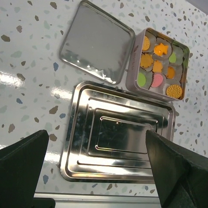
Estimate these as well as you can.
Let me know the depth of the pleated white paper cups seen at [149, 77]. Measure in m. Digits only.
0.503

Depth to the cookies seen at [161, 65], please. Measure in m. Digits only.
0.532

Check whether the distance from the camera to the spot at pixel [96, 167] is below 0.8 m. Reply YES or NO.
YES.

